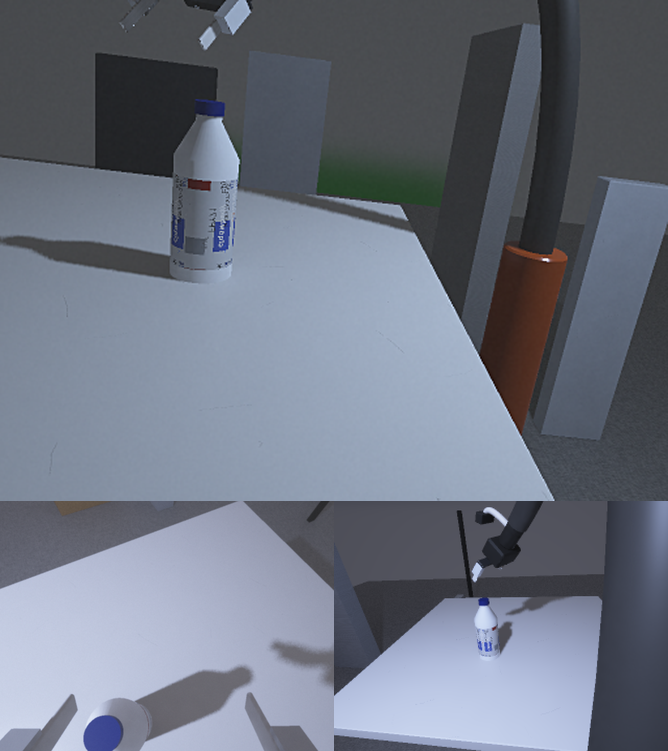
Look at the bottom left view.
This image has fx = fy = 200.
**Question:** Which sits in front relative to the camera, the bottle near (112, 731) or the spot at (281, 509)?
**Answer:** bottle near (112, 731)

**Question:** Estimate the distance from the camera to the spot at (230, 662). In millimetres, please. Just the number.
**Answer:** 378

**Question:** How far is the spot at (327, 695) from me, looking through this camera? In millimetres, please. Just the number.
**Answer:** 355

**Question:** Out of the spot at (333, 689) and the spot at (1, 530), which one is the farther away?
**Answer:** spot at (1, 530)

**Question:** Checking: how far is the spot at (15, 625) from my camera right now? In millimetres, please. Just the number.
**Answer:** 399

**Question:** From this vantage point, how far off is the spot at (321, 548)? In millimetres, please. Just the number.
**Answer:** 1680

